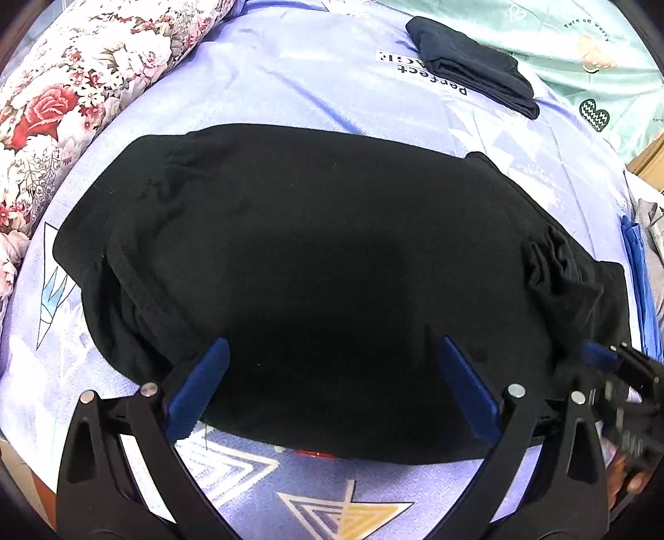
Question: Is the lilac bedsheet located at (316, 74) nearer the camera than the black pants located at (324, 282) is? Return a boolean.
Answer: false

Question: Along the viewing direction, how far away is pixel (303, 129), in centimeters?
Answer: About 15.6 cm from the camera.

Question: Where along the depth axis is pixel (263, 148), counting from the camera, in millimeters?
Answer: About 144 mm.

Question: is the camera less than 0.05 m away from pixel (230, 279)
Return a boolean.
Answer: false

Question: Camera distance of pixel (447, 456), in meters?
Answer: About 0.100 m.

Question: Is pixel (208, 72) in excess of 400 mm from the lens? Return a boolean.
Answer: false

